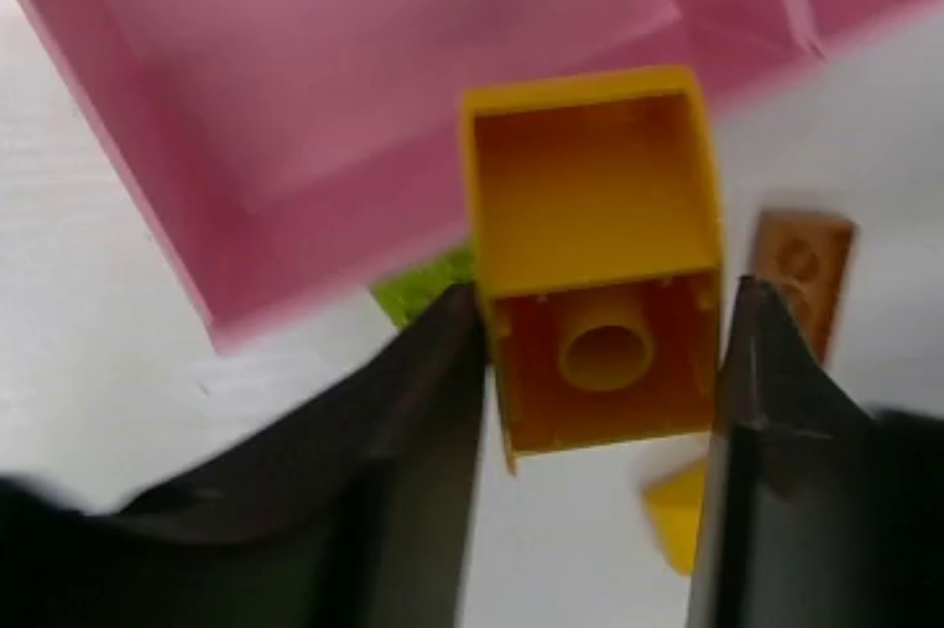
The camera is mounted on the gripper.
distance from fingertips to the orange-yellow lego at x=593, y=170? Use a full sentence.
The distance from the fingertips to the orange-yellow lego at x=593, y=170 is 2.2cm.
